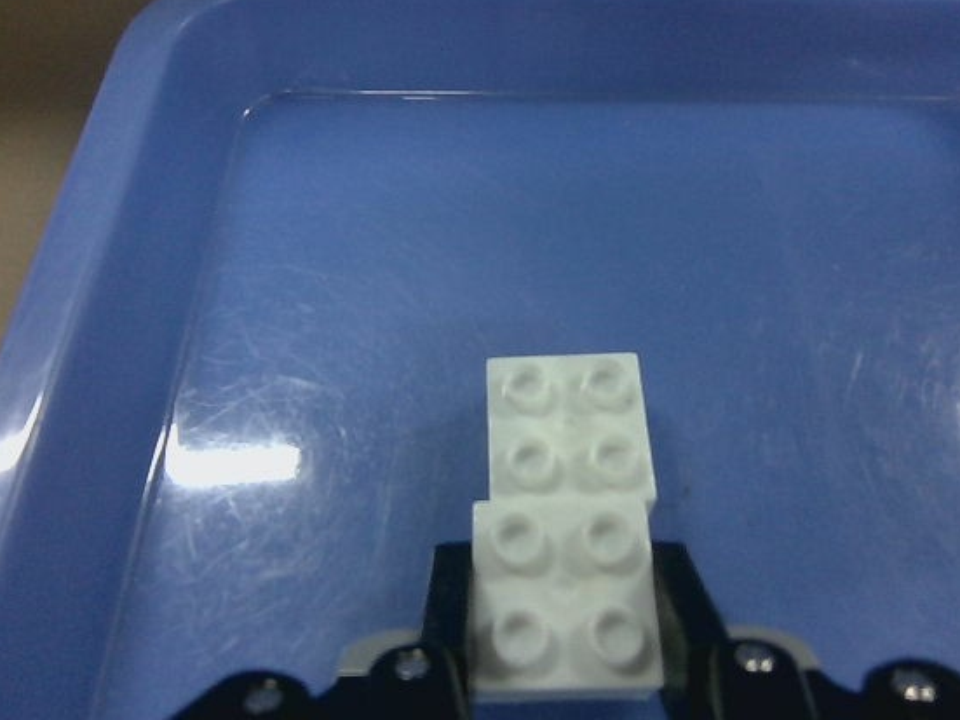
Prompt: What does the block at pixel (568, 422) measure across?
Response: Around 3.1 centimetres

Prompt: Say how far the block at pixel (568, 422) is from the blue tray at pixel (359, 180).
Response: Around 10.0 centimetres

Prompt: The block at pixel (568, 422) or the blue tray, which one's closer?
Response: The block

